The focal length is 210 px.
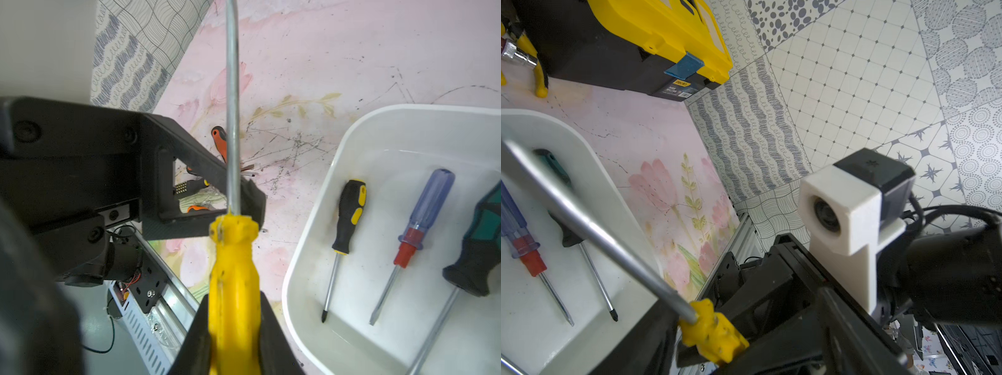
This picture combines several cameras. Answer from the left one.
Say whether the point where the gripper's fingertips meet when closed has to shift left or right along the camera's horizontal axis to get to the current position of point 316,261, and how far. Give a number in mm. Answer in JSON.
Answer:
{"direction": "right", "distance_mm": 88}

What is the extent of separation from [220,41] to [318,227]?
523 millimetres

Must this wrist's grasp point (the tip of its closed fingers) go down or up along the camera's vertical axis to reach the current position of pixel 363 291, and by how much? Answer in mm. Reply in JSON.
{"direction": "down", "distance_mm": 59}

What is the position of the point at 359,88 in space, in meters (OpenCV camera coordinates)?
(0.159, -0.138, 0.328)

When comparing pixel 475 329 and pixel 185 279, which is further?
pixel 185 279

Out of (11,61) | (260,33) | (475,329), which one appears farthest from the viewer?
(260,33)

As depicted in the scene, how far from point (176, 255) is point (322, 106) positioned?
0.35 metres

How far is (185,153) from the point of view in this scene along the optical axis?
0.10 meters

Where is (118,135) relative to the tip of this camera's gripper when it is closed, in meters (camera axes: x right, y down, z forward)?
(-0.057, -0.073, 0.003)

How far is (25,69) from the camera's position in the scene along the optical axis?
74 mm

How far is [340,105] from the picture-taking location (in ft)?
1.09

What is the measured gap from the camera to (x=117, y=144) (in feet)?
0.33

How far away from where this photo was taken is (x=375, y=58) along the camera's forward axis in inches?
13.07

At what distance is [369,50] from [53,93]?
40.2cm

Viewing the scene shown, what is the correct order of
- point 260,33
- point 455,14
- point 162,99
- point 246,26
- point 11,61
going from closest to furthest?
point 11,61 < point 455,14 < point 260,33 < point 246,26 < point 162,99

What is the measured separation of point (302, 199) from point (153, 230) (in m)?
0.23

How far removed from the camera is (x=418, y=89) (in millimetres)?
291

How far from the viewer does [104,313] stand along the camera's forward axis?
416 mm

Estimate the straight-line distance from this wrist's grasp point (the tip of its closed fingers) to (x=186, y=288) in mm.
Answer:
300

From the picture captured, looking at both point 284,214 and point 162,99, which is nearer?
point 284,214

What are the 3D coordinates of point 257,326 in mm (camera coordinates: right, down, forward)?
(2, 41, 68)

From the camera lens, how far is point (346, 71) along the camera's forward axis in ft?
1.14

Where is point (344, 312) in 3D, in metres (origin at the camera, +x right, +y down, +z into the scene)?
(0.103, 0.130, 0.249)

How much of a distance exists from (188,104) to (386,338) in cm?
53.7

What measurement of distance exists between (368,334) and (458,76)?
0.30 meters

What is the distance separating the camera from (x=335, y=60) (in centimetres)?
36.2

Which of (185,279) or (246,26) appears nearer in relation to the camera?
(185,279)
